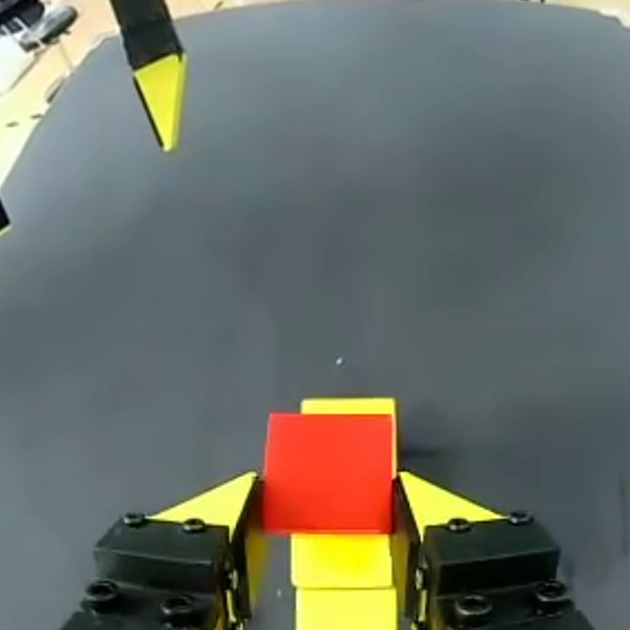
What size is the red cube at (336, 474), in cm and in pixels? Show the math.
Actual size ~ 3.2 cm
Endpoints: (266, 474), (395, 474)
Apparent size = 395 - 266 = 129 px
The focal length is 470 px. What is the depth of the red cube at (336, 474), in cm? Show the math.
Distance = focal length * actual size / apparent size = 470 * 3.2 / 129 = 11.7 cm
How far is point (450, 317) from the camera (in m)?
0.258
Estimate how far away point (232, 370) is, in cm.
25.4
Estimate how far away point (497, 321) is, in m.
0.254
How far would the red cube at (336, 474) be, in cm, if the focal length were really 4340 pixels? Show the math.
Distance = focal length * actual size / apparent size = 4340 * 3.2 / 129 = 107.7 cm
